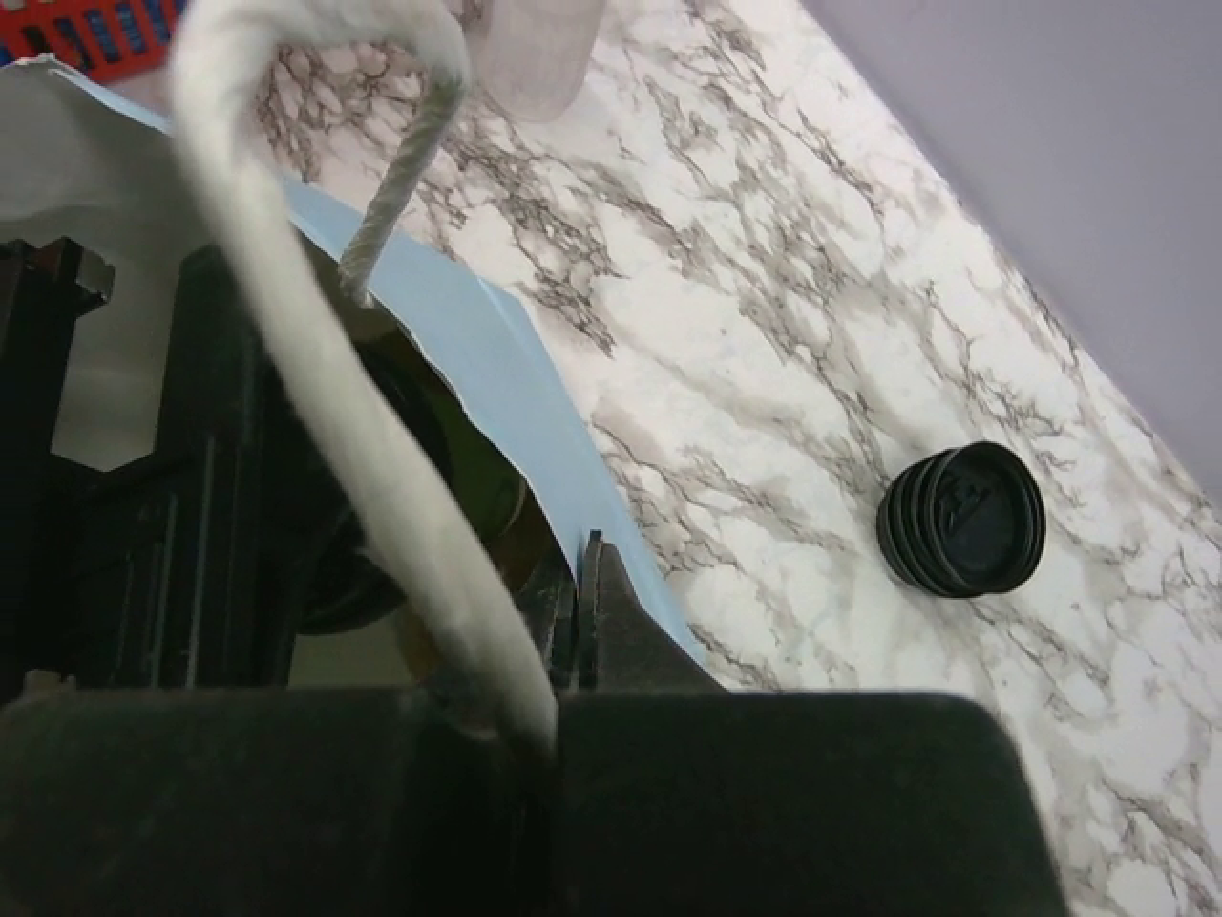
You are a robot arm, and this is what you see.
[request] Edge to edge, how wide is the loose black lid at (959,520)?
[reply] 105 mm
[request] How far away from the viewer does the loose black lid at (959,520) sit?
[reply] 456 mm
